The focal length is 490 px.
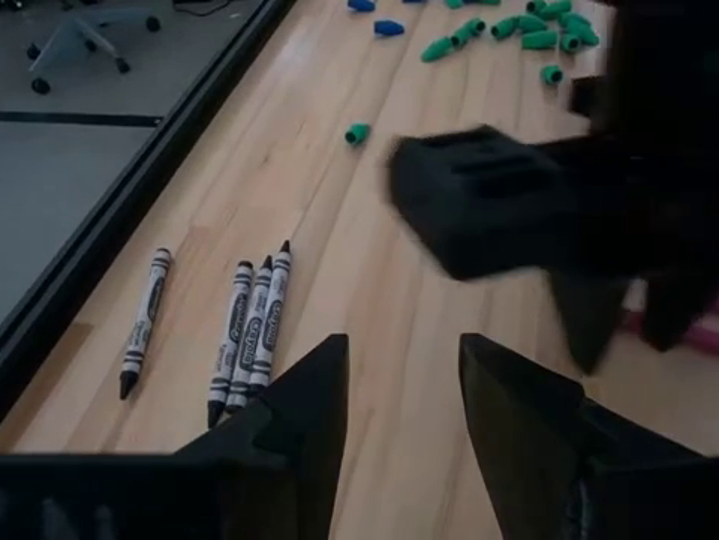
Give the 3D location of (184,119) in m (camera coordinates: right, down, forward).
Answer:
(-0.124, -0.107, 0.347)

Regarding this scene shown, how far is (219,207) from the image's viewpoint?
0.31 meters

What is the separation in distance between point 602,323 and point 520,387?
0.10m

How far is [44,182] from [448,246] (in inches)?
85.53

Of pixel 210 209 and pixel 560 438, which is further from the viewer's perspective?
pixel 210 209

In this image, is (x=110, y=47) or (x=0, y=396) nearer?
(x=0, y=396)

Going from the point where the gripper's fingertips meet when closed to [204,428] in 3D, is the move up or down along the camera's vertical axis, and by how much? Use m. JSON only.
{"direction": "down", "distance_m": 0.051}

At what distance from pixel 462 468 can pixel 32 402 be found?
0.21m

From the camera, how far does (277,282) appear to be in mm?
256

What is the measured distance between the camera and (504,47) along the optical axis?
0.37 m

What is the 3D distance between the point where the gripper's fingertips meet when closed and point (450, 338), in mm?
121

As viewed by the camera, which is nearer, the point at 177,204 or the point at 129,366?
the point at 129,366

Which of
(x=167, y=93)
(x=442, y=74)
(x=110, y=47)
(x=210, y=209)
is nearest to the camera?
(x=210, y=209)

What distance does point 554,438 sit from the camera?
6.5 centimetres

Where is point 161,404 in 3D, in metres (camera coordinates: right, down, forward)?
(-0.094, 0.064, 0.231)

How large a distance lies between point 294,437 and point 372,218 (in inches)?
8.94

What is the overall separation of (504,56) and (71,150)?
2.08 meters

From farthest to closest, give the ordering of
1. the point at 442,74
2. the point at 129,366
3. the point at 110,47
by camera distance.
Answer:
the point at 110,47, the point at 442,74, the point at 129,366

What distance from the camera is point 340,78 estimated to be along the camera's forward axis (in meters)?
0.38

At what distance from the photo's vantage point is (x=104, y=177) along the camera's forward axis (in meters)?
1.81

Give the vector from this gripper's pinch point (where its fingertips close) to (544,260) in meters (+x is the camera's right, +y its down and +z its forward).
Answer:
(0.030, -0.022, 0.001)

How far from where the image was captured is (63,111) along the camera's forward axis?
2189 mm

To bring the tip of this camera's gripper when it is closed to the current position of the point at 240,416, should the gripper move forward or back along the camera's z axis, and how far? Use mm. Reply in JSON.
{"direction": "back", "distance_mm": 42}

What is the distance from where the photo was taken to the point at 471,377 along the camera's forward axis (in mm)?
99

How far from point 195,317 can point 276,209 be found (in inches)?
3.27

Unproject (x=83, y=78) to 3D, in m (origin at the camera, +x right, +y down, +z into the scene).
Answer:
(-1.332, -0.921, 2.358)

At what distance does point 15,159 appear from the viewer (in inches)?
78.92
